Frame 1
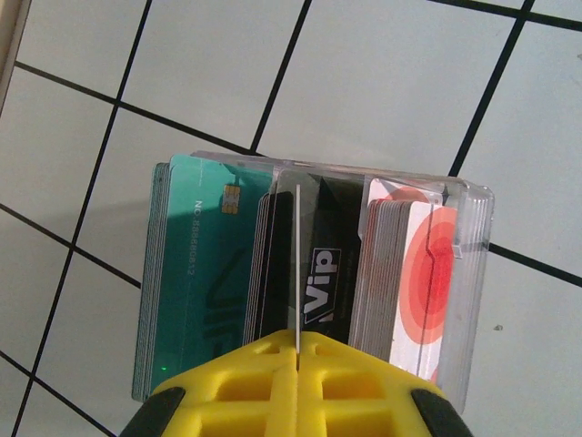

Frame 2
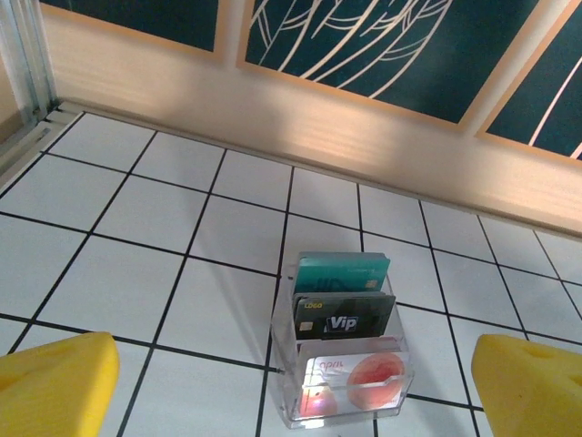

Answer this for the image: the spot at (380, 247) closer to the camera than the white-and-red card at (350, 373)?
No.
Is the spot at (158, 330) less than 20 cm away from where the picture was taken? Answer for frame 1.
Yes.
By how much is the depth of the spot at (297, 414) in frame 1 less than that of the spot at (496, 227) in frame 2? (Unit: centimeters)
49.2 cm.
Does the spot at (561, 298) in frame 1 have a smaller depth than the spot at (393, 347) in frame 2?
Yes.
